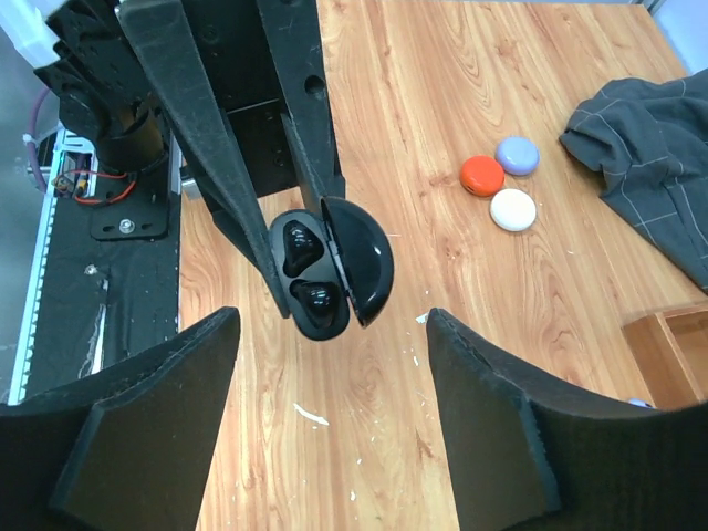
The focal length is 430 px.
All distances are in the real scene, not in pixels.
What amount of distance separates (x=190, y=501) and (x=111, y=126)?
1.110ft

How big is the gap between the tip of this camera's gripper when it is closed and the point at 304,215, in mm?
38

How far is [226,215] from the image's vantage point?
8.13 inches

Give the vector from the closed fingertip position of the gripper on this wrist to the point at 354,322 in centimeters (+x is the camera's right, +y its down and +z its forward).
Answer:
(1.0, 3.7, 25.7)

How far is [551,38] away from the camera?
2.060 ft

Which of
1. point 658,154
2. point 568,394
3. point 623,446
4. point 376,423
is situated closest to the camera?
point 623,446

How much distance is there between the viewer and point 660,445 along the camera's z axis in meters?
0.044

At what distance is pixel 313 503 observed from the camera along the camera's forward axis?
33.9 centimetres

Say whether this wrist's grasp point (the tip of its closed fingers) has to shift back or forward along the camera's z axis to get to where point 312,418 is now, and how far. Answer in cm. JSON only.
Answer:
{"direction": "forward", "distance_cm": 21.7}

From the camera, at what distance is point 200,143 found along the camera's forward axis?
161mm

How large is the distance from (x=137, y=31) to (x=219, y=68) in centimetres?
3.4

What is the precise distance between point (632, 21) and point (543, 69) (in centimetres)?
21.7

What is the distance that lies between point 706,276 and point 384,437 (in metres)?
0.390

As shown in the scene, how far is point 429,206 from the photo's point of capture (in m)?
0.473

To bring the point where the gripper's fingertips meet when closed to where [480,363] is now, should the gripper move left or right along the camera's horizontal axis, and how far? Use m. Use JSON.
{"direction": "right", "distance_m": 0.035}

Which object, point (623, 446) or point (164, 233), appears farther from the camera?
point (164, 233)

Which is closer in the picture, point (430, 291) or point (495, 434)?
point (495, 434)

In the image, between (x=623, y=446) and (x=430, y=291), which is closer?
(x=623, y=446)

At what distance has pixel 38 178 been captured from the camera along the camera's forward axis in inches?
16.88

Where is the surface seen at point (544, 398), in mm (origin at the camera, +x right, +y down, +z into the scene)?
(33, 23, 73)

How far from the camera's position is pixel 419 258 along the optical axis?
444 mm

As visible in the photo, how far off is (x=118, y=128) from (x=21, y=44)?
0.079m

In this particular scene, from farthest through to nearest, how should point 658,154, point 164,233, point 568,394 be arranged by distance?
point 658,154 → point 164,233 → point 568,394

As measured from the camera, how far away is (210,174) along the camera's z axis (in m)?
0.164

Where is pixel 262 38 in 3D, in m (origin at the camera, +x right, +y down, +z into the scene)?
(-0.035, -0.089, 0.169)

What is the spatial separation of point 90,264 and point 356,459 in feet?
0.973

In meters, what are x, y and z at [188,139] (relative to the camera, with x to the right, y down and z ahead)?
(-0.061, -0.046, 0.161)
